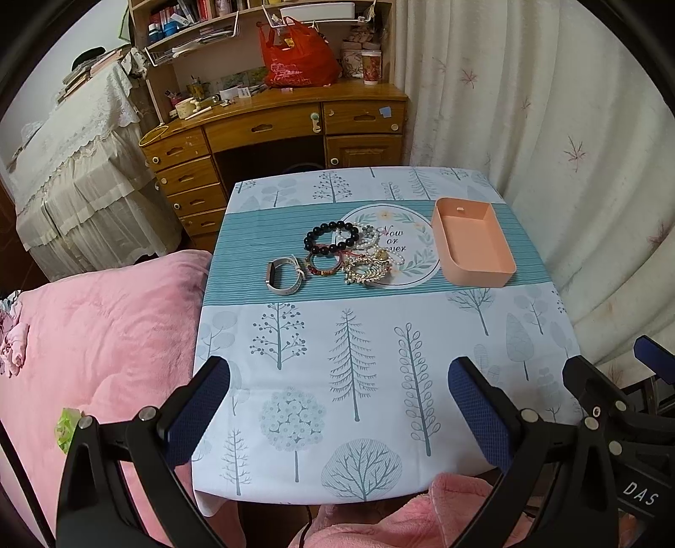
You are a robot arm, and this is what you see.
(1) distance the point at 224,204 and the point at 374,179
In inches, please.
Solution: 35.6 inches.
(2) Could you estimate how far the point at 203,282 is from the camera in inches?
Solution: 25.1 inches.
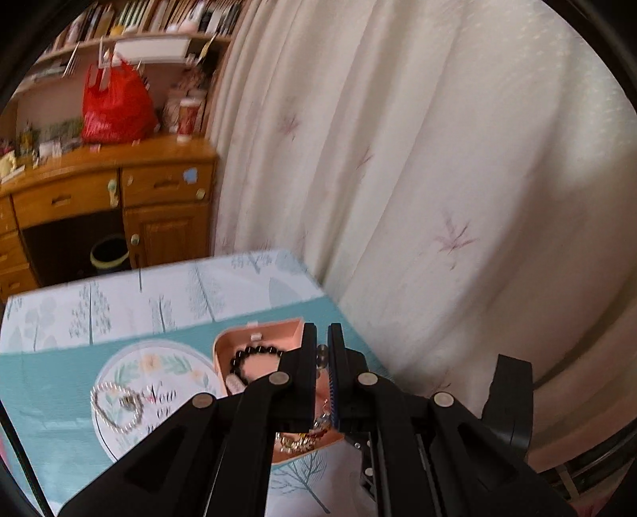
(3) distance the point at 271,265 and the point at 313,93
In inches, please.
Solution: 14.8 inches.
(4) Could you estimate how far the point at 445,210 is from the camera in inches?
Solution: 9.8 inches.
